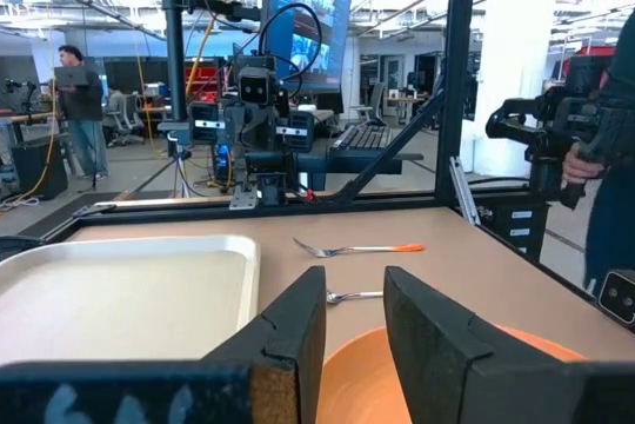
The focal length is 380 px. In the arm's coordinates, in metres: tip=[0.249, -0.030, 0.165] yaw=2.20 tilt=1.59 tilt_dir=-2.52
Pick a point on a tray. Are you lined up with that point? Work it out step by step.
Tray: pixel (138, 298)
Spot straight below the gripper: below the image
Error right in the image ≈ -0.236 m
Error up in the image ≈ 0.311 m
Image right, in the arm's axes = (cos(yaw), sin(yaw)) = (cos(2.20), sin(2.20)) = (-0.589, 0.808)
Image up, in the arm's axes = (-sin(yaw), cos(yaw)) = (-0.808, -0.589)
Move = error right * image right + error up * image up = -0.236 * (-0.589, 0.808) + 0.311 * (-0.808, -0.589) = (-0.112, -0.374) m
Target = tip + move = (0.249, -0.030) + (-0.112, -0.374) = (0.137, -0.404) m
Distance to move = sqrt((-0.112)^2 + (-0.374)^2) = 0.390 m
Lined up (within 0.02 m)? 0.390 >= 0.02, so no
